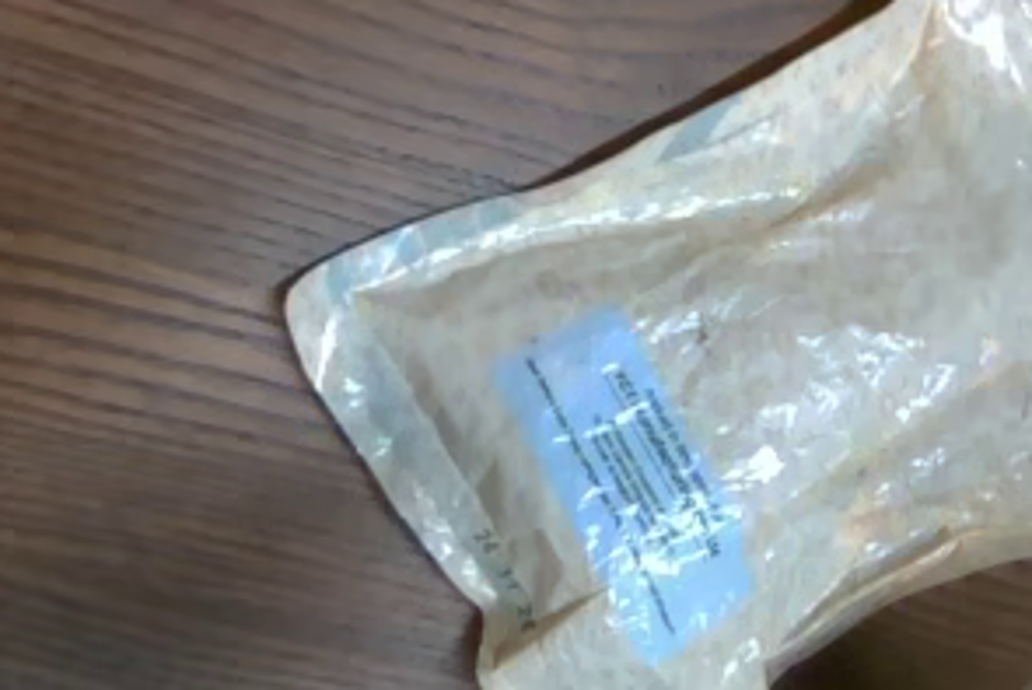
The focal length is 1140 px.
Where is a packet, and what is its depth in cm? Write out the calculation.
Position in the image: (869, 345)
Edge pixels: (696, 115), (930, 582)
Apparent size = √((930 - 696)² + (582 - 115)²) = 522 px
True size ≈ 13.1 cm
Depth = focal length × true size / apparent size = 1140 × 13.1 / 522 = 28.6 cm
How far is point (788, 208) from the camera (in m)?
0.275
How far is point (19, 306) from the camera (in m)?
0.252
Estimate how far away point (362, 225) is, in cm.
26.8
